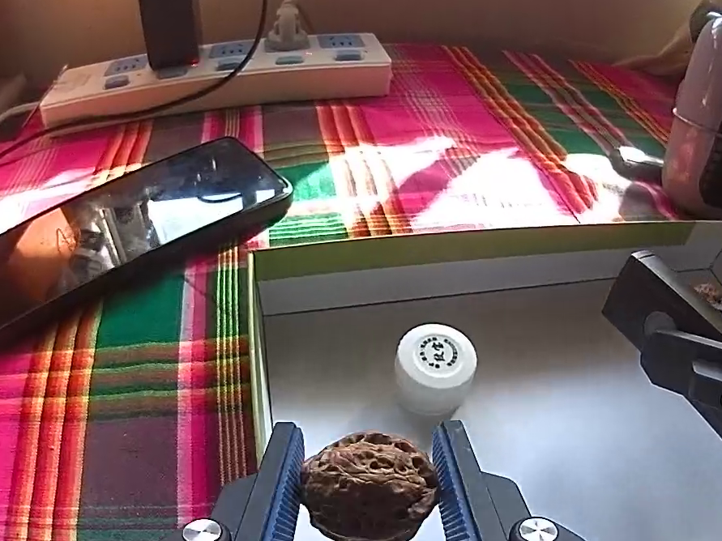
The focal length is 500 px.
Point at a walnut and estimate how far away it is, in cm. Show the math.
Position in the image: (368, 487)
Endpoints: (302, 491), (436, 491)
Apparent size = 436 - 302 = 134 px
Real size ≈ 2.8 cm
Depth = focal length × real size / apparent size = 500 × 2.8 / 134 = 10.4 cm
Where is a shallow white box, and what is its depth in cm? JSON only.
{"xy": [611, 454], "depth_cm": 16.1}
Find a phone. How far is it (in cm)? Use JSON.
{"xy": [202, 198], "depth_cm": 22.7}
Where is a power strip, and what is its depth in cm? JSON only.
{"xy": [341, 63], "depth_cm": 31.1}
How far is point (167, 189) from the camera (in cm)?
23.2
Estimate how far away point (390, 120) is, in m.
0.305
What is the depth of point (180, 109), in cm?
30.7
